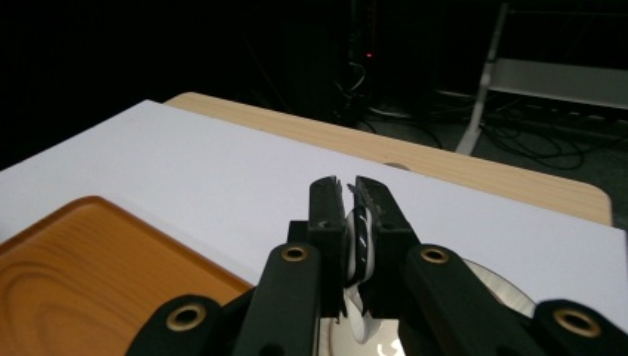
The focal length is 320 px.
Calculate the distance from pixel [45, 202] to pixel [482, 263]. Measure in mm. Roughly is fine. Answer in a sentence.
I'd say 564 millimeters.
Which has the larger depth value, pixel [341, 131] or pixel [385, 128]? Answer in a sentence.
The more distant is pixel [385, 128].
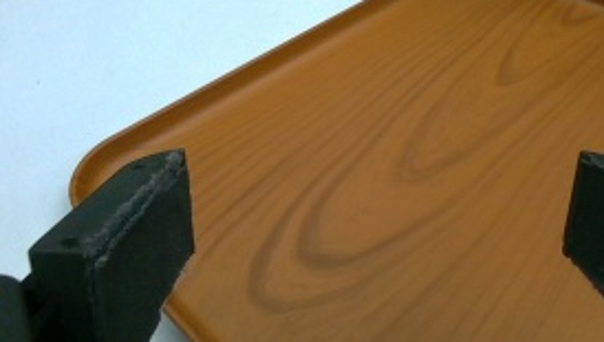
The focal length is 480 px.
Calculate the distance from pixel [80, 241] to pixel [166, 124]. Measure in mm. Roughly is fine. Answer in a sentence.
I'd say 208 millimeters.
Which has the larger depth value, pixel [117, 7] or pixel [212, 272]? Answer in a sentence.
The more distant is pixel [117, 7].
